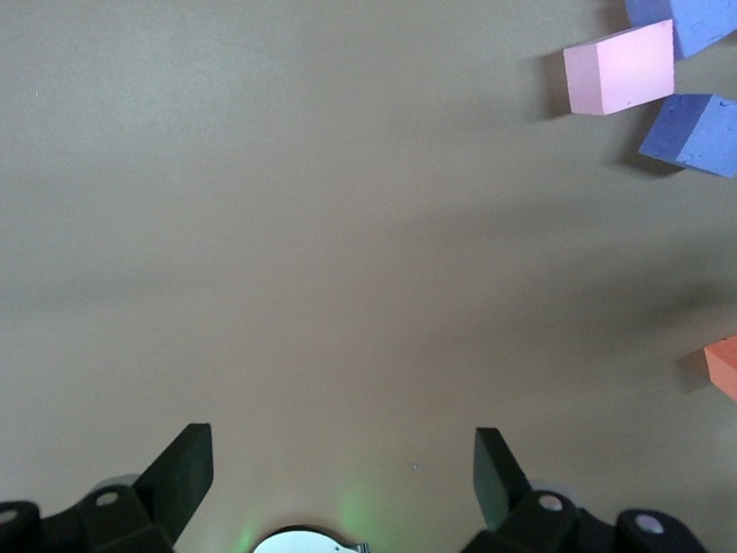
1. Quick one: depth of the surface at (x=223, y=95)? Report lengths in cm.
approximately 42.3 centimeters
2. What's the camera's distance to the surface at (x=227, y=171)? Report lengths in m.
approximately 0.451 meters
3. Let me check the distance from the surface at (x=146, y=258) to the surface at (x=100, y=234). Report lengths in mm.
approximately 51 millimeters
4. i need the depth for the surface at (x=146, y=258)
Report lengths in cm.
approximately 48.2 centimeters
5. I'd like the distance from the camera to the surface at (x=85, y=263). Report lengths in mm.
approximately 480 millimeters
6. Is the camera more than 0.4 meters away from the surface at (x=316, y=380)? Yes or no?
yes
